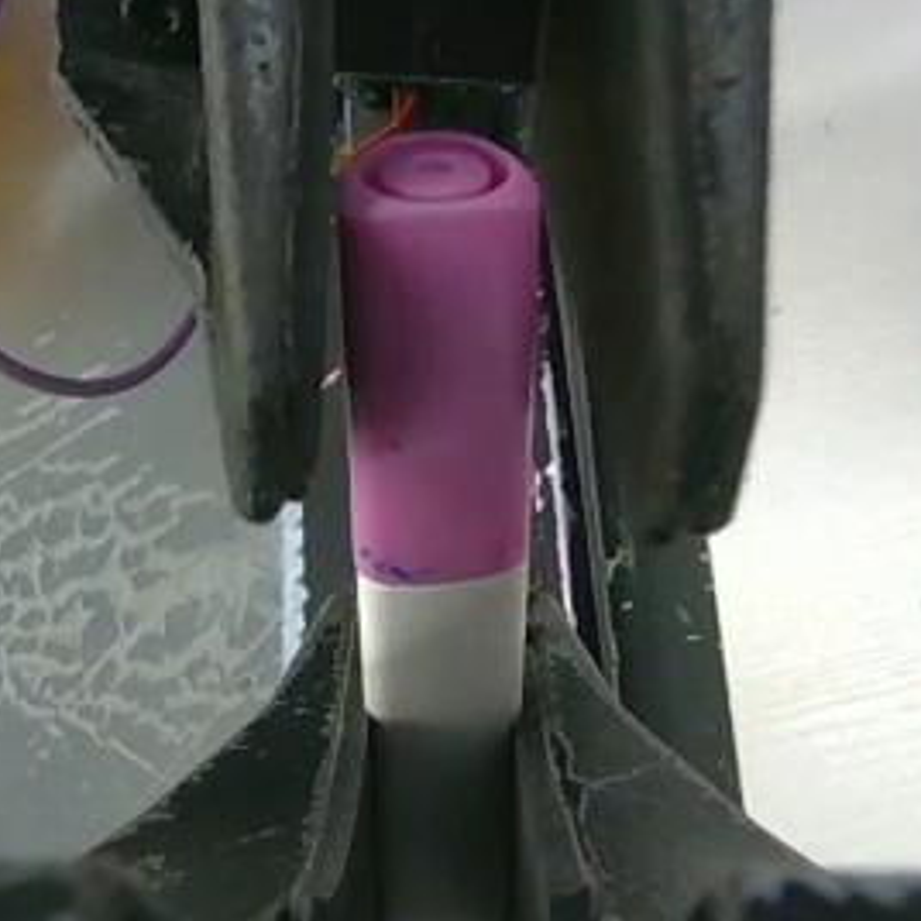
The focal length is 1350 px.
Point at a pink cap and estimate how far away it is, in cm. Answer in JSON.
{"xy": [441, 214], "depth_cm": 7.5}
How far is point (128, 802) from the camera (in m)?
0.513
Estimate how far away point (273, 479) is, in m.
0.075
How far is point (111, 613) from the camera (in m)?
0.558
